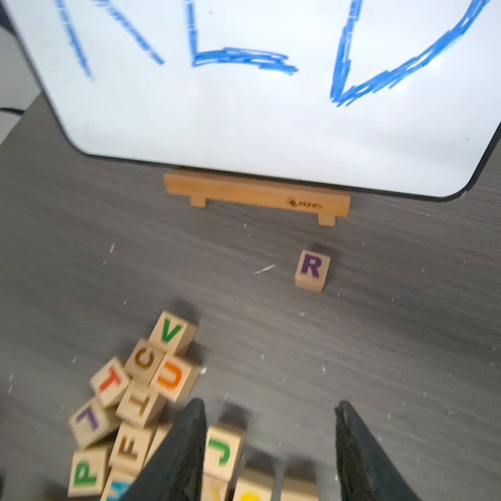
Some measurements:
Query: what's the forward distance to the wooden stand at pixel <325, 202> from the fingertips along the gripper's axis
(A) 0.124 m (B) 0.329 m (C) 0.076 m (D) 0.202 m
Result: (D)
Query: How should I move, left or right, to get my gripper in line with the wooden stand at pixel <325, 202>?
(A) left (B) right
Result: (B)
